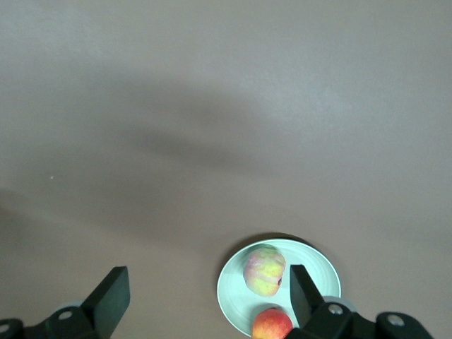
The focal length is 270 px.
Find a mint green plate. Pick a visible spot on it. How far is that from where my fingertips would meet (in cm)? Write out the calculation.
Where the fingertips would meet: at (209, 270), depth ≈ 16.4 cm
Mint green plate: at (241, 304), depth ≈ 52.8 cm
Ahead = object depth - fingertip depth = 52.8 - 16.4 = 36.4 cm
Right of the fingertips ≈ 3.7 cm
Down from the fingertips ≈ 19.9 cm
Total distance = √(ahead² + right² + down²) = √(36.4² + 3.7² + 19.9²) = 41.6 cm
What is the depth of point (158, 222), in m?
0.51
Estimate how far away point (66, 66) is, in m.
0.45
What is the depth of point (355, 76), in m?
0.41
